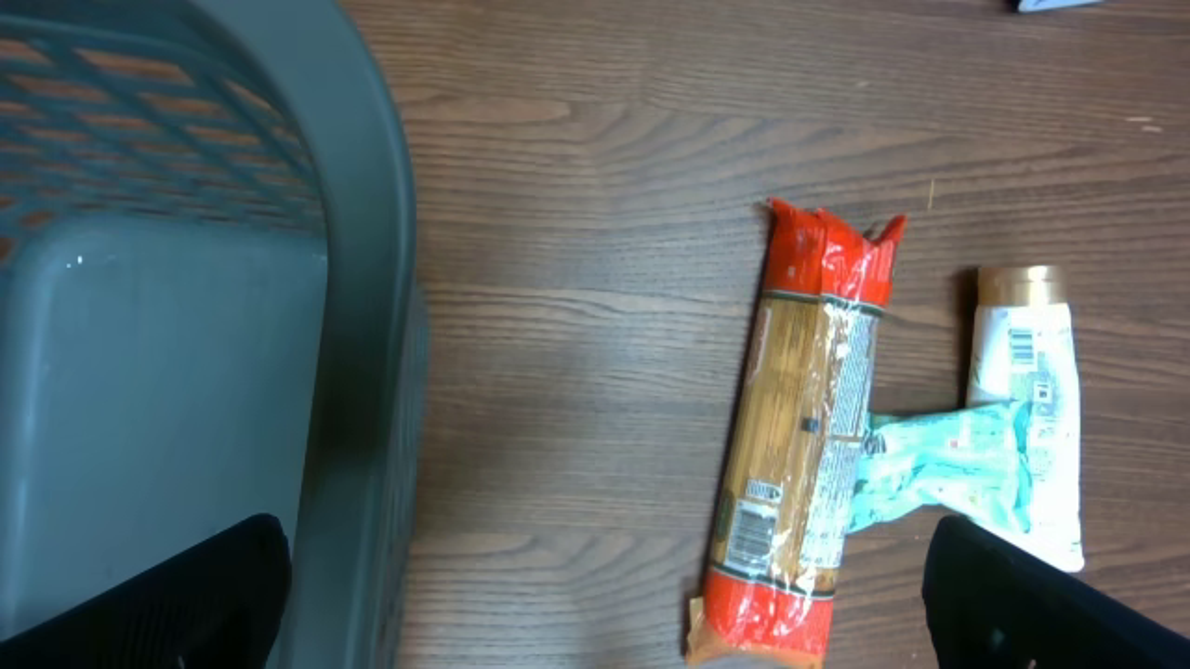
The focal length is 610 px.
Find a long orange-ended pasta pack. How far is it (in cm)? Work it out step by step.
Location: (763, 610)
Edges: (736, 429), (859, 451)
Apparent size = sqrt((859 - 736)^2 + (451 - 429)^2) = 125 px
Actual size ≈ 7.6 cm
Distance from the camera = focal length * actual size / apparent size = 610 * 7.6 / 125 = 37.1 cm
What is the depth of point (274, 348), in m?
0.366
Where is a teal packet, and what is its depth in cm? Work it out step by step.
Location: (943, 458)
Edges: (858, 467), (1027, 467)
Apparent size = 1027 - 858 = 169 px
Actual size ≈ 10.8 cm
Distance from the camera = focal length * actual size / apparent size = 610 * 10.8 / 169 = 39.0 cm
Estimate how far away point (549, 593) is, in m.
0.400
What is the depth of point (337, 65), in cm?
12.6
